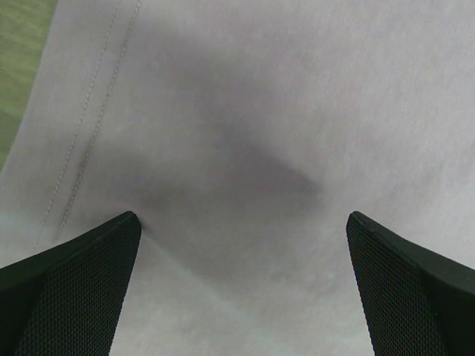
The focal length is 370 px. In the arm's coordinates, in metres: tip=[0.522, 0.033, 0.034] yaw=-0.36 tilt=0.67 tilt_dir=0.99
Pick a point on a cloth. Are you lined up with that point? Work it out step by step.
Cloth: pixel (246, 94)
Where the gripper would land if lowered vertically: (237, 210)
Error right in the picture: about 0.004 m
Error up in the picture: about 0.050 m
Picture right, in the arm's axes = (cos(yaw), sin(yaw)) = (cos(-0.36), sin(-0.36)) = (0.936, -0.352)
Picture up, in the arm's axes = (-sin(yaw), cos(yaw)) = (0.352, 0.936)
Move = error right * picture right + error up * picture up = 0.004 * (0.936, -0.352) + 0.050 * (0.352, 0.936) = (0.021, 0.045) m
Goal = tip + move = (0.522, 0.033) + (0.021, 0.045) = (0.543, 0.078) m
Distance to move = sqrt(0.021^2 + 0.045^2) = 0.050 m
Lined up (within 0.02 m)? 0.050 >= 0.02, so no
